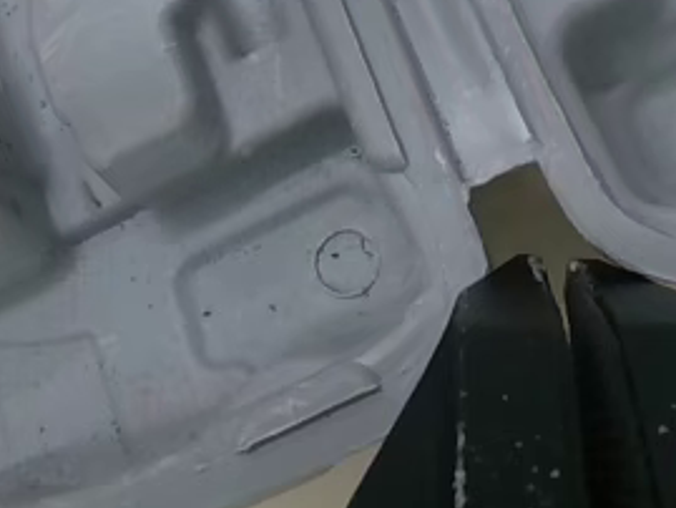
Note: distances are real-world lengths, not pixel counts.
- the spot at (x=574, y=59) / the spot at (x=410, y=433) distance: 4.9 centimetres
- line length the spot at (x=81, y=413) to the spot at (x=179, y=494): 2.3 centimetres
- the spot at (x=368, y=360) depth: 10.2 centimetres
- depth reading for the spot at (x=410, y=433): 7.1 centimetres
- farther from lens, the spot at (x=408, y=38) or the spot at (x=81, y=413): The spot at (x=81, y=413)
